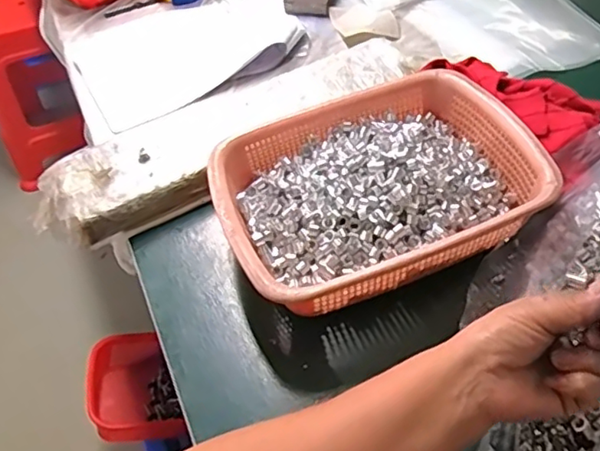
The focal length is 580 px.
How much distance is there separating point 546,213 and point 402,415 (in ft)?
0.91

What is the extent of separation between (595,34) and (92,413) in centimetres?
97.7

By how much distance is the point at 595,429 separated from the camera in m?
0.43

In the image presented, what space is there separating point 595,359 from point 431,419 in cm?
11.6

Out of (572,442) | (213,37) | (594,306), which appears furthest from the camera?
(213,37)

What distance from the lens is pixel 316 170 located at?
0.57 m

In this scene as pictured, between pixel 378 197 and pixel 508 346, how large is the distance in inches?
7.65

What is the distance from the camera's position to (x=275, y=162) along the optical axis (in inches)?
23.71

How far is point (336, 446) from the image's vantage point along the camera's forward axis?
1.246 ft

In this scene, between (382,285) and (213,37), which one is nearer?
(382,285)

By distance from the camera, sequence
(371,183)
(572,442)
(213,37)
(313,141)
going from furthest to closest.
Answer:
(213,37)
(313,141)
(371,183)
(572,442)

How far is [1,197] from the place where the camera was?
64.40 inches

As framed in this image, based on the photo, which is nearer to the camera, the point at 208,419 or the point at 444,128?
the point at 208,419

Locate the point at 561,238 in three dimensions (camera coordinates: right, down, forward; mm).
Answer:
(242, 11, 526)

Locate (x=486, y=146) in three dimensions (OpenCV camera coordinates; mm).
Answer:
(196, -83, 589)

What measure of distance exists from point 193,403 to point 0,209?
134.8 cm

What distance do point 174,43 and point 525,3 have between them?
545mm

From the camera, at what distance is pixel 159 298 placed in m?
0.55

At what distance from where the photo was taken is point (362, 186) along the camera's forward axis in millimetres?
539

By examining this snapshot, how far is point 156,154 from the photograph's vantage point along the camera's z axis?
627 millimetres

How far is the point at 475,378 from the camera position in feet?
1.26

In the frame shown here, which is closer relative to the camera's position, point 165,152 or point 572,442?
point 572,442

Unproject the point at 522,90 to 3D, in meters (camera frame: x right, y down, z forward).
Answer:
(0.256, -0.156, 0.638)
